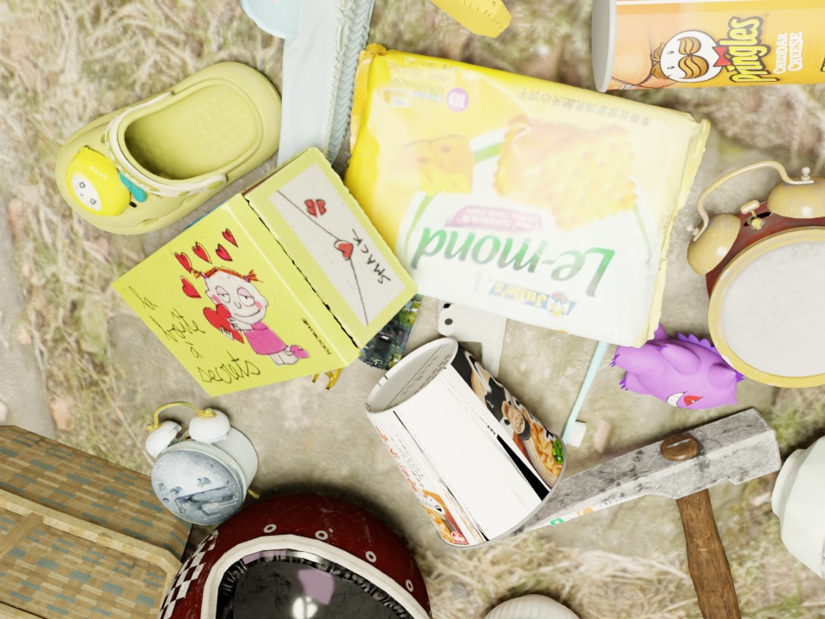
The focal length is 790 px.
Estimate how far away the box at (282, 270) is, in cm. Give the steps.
Opposite edges: (174, 356), (367, 216)
True size across the view ≈ 16.6 cm
Size in the image = sqrt((367 - 174)^2 + (356 - 216)^2) = 238 px
Depth = focal length * true size / size in the image = 790 * 16.6 / 238 = 55.1 cm
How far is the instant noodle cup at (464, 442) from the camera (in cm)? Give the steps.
Opposite edges: (385, 372), (529, 515)
True size across the view ≈ 15.6 cm
Size in the image = sqrt((529 - 385)^2 + (515 - 372)^2) = 203 px
Depth = focal length * true size / size in the image = 790 * 15.6 / 203 = 60.7 cm
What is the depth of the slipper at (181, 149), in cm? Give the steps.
Opposite edges: (66, 202), (281, 100)
True size across the view ≈ 17.1 cm
Size in the image = sqrt((281 - 66)^2 + (202 - 100)^2) = 238 px
Depth = focal length * true size / size in the image = 790 * 17.1 / 238 = 56.8 cm
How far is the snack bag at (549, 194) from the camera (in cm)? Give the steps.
Opposite edges: (350, 118), (688, 196)
True size across the view ≈ 23.7 cm
Size in the image = sqrt((688 - 350)^2 + (196 - 118)^2) = 347 px
Depth = focal length * true size / size in the image = 790 * 23.7 / 347 = 54.0 cm
